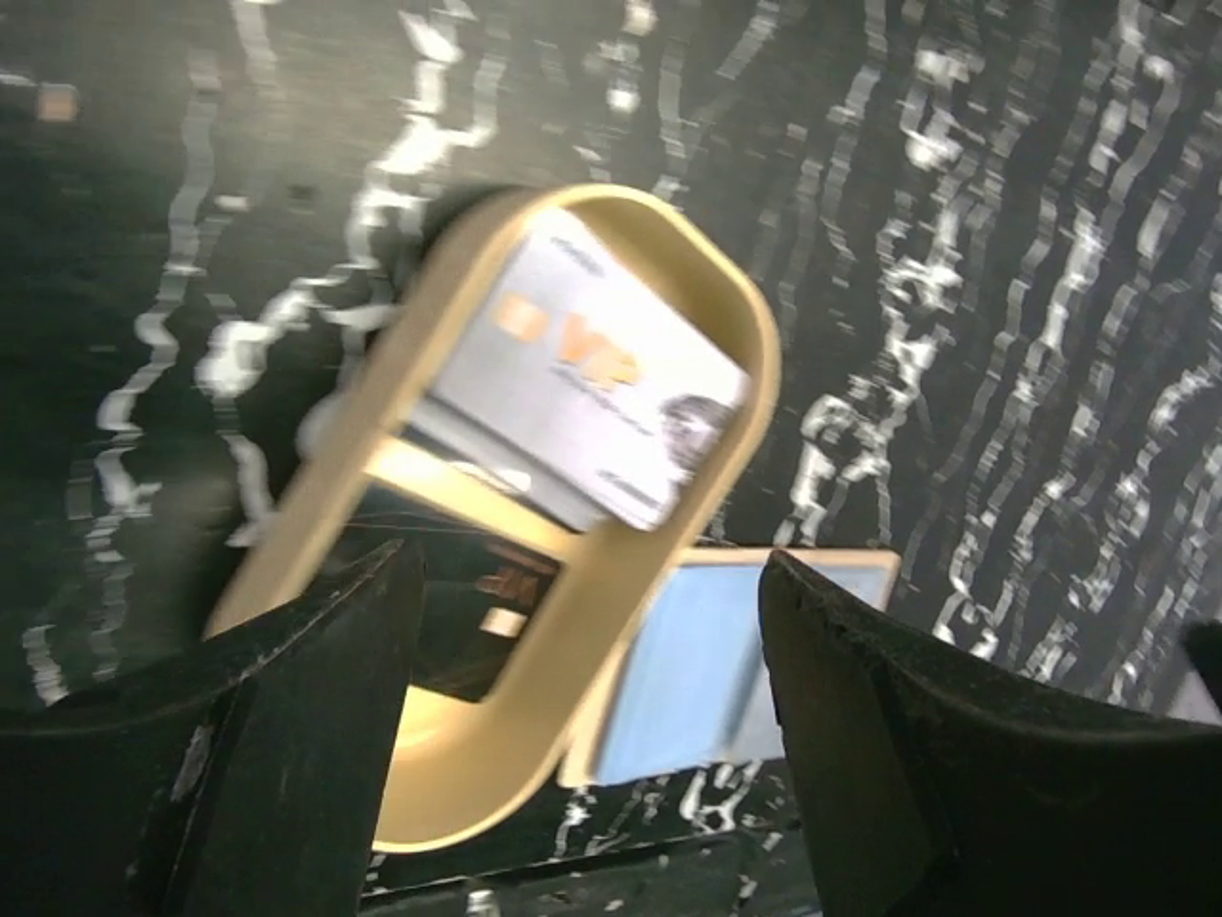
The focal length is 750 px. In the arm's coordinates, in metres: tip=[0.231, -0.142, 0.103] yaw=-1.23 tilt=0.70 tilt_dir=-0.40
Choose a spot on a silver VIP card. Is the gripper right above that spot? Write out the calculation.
Silver VIP card: pixel (575, 367)
Where the gripper would land: (458, 445)
Error right in the picture ≈ 0.026 m
Error up in the picture ≈ 0.024 m
Picture right, in the arm's axes = (cos(yaw), sin(yaw)) = (cos(-1.23), sin(-1.23)) = (0.334, -0.942)
Picture up, in the arm's axes = (-sin(yaw), cos(yaw)) = (0.942, 0.334)
Move = error right × picture right + error up × picture up = 0.026 × (0.334, -0.942) + 0.024 × (0.942, 0.334) = (0.031, -0.016) m
New position = tip + move = (0.231, -0.142) + (0.031, -0.016) = (0.262, -0.158) m
Length of the move = √(0.031² + (-0.016)²) = 0.035 m
Lined up (within 0.02 m)? 0.035 ≥ 0.02, so no
